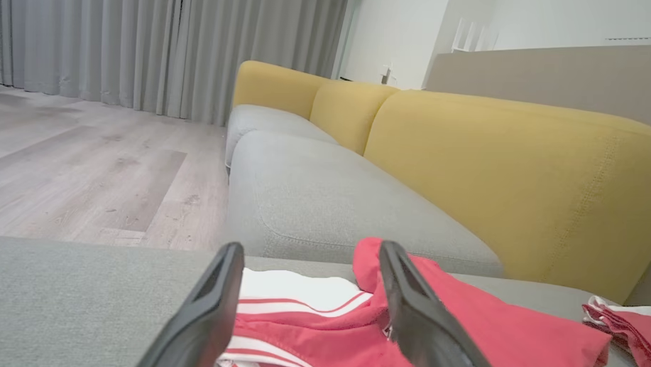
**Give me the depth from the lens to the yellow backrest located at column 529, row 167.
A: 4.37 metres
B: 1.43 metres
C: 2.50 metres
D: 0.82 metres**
D

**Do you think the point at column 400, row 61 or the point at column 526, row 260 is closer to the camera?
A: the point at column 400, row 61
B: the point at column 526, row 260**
B

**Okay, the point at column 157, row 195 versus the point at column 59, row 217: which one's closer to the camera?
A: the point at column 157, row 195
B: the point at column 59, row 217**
B

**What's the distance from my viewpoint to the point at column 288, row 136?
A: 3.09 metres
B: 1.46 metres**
B

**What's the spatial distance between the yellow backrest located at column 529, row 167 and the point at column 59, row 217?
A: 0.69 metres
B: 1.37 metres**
B

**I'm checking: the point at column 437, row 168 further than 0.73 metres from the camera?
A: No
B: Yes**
B

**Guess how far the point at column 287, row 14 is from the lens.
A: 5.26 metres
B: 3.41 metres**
B

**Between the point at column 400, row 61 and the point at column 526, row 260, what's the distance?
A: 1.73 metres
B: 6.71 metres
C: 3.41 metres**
A

